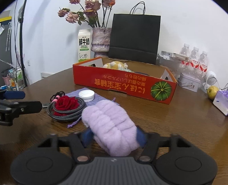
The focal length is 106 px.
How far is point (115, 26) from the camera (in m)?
0.45
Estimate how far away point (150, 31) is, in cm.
39.8
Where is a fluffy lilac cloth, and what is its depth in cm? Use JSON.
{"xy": [110, 124], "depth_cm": 12.6}
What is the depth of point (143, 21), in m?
0.39
